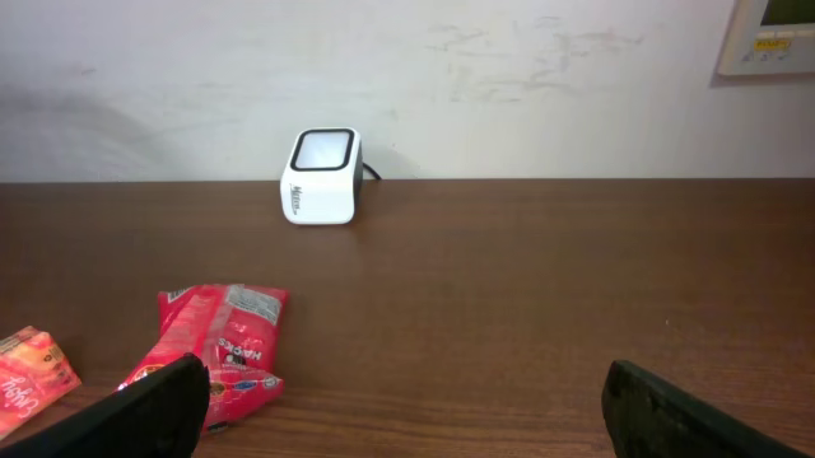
Q: If your eyes travel down the frame, which of the orange packet at <38, 375> or the barcode at <247, 299> is the final one they meet?
A: The orange packet.
Q: If you scanned the image starting at its right edge, which would you reach last, the barcode at <247, 299> or the orange packet at <38, 375>?
A: The orange packet.
Q: Which side of the orange packet at <38, 375> needs a block so the barcode at <247, 299> can't slide sideways into it, right or left, from the camera's view?
A: Right.
Q: When handing tools across in bottom-to-top image order, which of the orange packet at <38, 375> or the barcode at <247, 299> passes over last?
A: The barcode.
